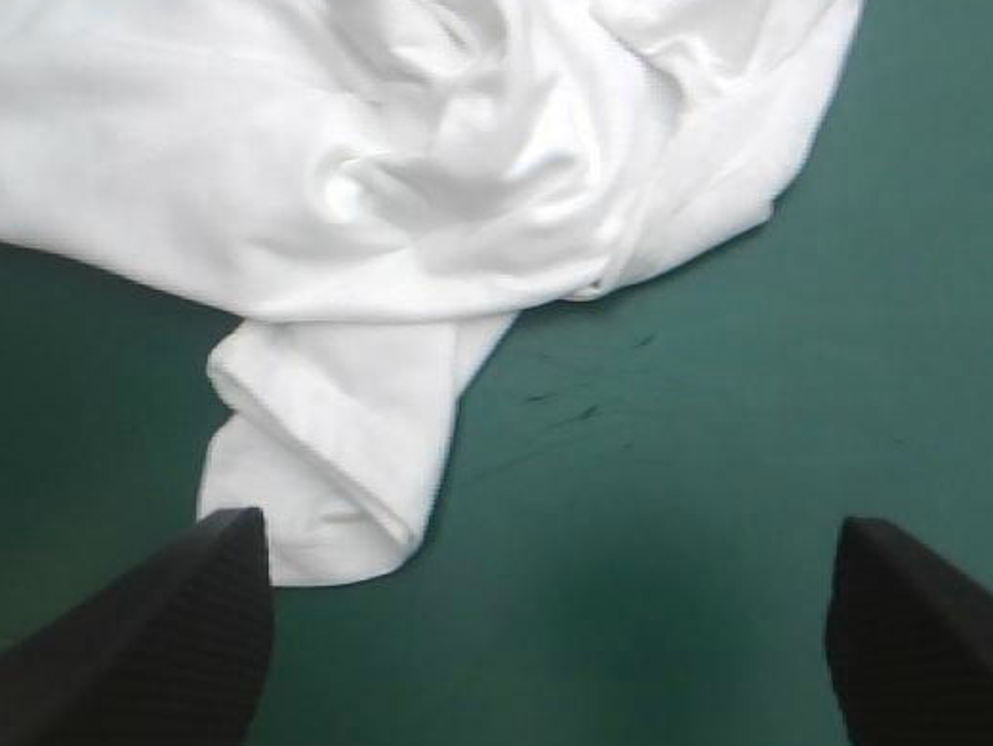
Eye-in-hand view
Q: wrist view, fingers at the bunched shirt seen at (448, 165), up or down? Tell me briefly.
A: Up from the camera's view.
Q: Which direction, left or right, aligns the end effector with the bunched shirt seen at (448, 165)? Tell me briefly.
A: Left, judging by the image.
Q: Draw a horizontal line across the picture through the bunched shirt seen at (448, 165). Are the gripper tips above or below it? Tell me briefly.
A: In the picture, the gripper tips are below the bunched shirt seen at (448, 165).
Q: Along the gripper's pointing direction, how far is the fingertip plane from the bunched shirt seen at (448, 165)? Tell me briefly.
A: Roughly 22.7 centimetres.
